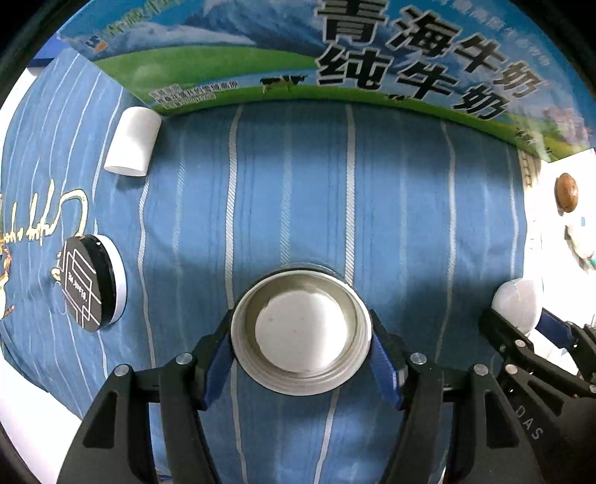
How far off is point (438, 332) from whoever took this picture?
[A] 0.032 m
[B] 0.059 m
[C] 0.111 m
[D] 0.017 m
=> [C] 0.111 m
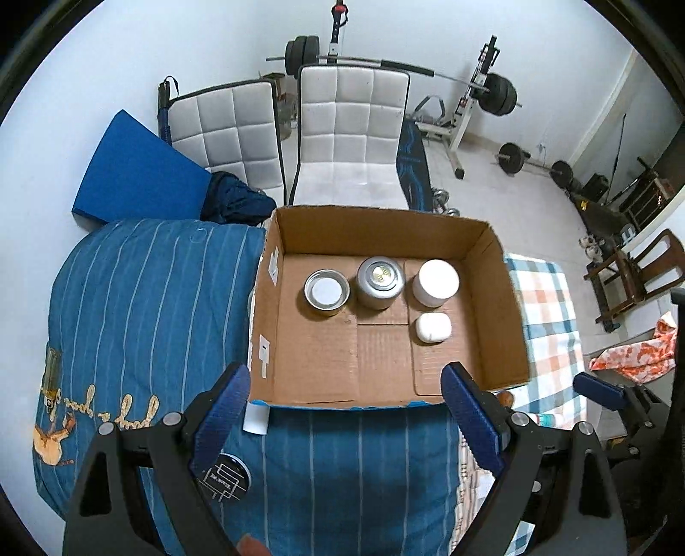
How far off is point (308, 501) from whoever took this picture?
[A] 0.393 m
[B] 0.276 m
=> [B] 0.276 m
